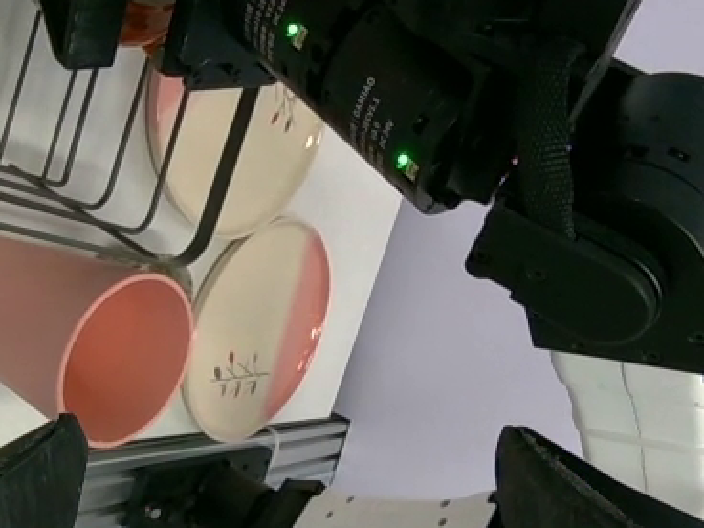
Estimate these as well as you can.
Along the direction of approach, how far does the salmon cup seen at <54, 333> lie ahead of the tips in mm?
127 mm
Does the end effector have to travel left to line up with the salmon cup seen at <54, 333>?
Yes
